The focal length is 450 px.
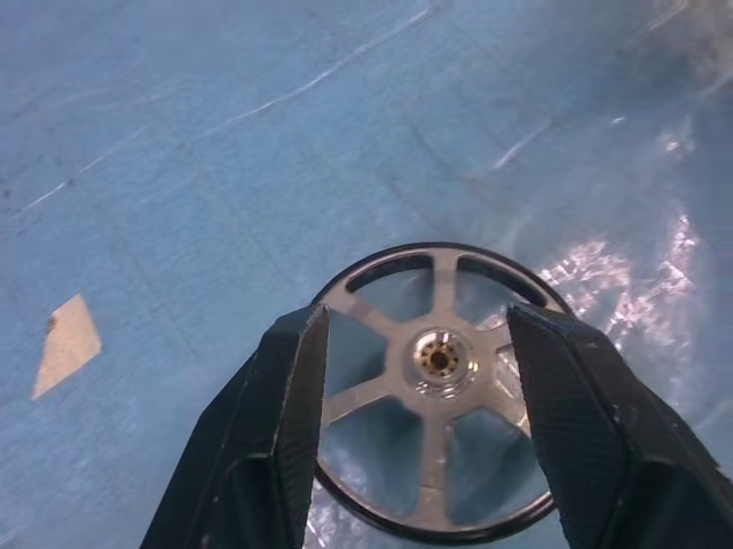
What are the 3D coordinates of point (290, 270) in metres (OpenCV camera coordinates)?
(-0.028, -0.003, 0.160)

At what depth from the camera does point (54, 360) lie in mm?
157

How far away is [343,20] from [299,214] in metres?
0.090

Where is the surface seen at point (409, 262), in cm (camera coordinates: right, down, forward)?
(1.3, -0.5, 15.4)

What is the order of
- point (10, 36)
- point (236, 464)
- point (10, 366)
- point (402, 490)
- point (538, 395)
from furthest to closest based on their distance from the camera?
point (10, 36)
point (10, 366)
point (402, 490)
point (538, 395)
point (236, 464)

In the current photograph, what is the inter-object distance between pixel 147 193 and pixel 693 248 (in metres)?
0.199

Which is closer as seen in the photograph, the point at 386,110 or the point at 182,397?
the point at 182,397

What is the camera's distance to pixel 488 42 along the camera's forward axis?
181 millimetres

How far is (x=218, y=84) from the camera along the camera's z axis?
18.4cm

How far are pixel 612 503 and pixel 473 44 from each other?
17.4cm

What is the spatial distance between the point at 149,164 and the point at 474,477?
0.163 metres

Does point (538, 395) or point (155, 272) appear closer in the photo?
point (538, 395)

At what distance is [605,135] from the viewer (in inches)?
6.57

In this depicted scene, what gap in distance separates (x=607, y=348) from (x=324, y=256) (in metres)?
0.104

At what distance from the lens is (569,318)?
0.284 feet

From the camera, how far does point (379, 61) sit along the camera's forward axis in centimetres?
18.2

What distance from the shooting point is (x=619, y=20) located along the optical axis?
18.0 cm

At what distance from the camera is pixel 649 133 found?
166 mm

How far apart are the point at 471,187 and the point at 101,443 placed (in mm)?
154

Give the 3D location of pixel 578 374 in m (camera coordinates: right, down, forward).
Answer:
(0.033, 0.015, 0.071)

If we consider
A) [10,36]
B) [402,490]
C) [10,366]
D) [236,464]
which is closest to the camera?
[236,464]

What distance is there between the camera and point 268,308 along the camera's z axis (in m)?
0.156

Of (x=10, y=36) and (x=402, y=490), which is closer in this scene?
(x=402, y=490)
